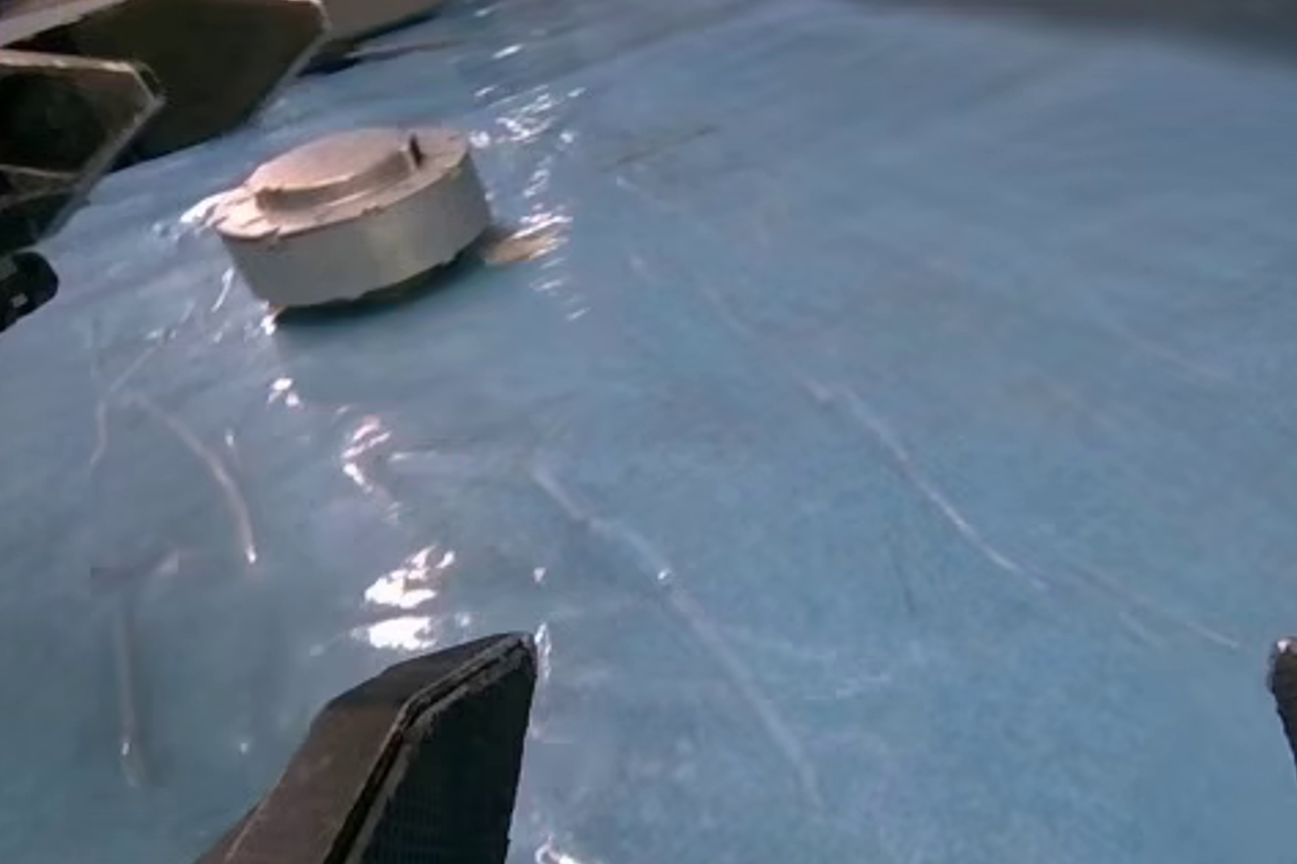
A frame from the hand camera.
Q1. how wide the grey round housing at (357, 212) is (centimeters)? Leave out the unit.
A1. 9.1

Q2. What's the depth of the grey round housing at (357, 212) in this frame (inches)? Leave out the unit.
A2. 14.3

